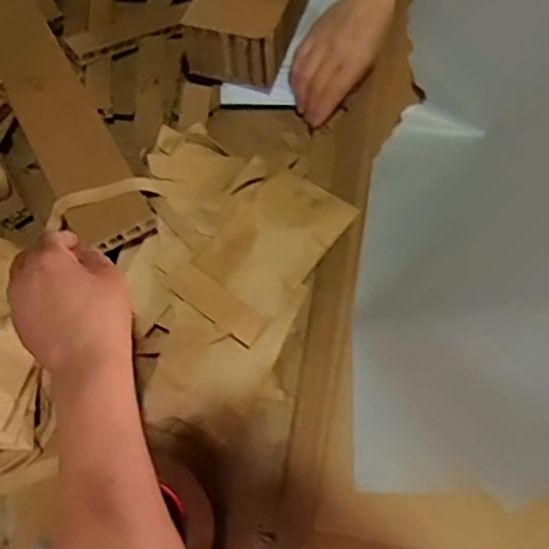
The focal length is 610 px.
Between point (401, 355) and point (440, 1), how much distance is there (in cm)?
42.0

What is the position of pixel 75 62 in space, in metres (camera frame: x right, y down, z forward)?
(-0.218, -0.233, 0.688)

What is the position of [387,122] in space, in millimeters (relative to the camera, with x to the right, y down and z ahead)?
(118, -160, 638)

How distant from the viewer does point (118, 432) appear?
37.1 centimetres

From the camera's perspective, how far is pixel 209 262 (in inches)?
22.23

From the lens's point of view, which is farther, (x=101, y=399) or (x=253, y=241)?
(x=253, y=241)

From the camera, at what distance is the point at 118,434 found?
0.370m

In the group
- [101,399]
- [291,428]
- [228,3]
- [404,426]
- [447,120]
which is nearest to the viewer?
[101,399]

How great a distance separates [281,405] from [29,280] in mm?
252

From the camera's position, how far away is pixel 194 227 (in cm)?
58.8

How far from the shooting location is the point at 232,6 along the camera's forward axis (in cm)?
66.2

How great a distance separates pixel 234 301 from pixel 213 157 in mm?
175

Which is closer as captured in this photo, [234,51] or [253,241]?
[253,241]

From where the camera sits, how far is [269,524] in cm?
51.8

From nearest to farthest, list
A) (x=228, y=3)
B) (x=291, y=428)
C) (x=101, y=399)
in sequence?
1. (x=101, y=399)
2. (x=291, y=428)
3. (x=228, y=3)

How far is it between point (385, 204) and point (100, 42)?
376 millimetres

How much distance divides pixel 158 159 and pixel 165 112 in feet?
0.327

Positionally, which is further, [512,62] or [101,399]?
[512,62]

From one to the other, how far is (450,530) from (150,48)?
0.598m

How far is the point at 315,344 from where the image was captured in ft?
1.855

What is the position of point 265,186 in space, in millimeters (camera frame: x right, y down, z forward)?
(-8, -85, 594)

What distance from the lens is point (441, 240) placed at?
55.1cm

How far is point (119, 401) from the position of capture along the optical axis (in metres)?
0.384
